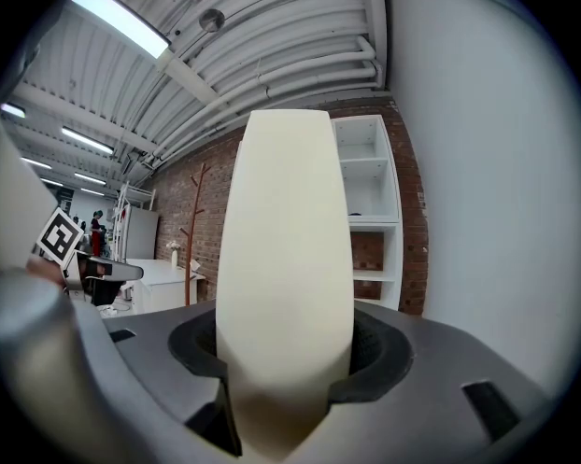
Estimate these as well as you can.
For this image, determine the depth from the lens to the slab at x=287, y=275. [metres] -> 0.069
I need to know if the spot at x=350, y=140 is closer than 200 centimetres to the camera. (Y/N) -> Y
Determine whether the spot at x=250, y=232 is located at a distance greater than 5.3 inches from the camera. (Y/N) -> N
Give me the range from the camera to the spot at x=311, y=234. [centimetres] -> 7.3
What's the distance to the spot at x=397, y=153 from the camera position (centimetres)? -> 82.0
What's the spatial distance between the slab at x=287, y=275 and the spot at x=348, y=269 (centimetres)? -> 3.2
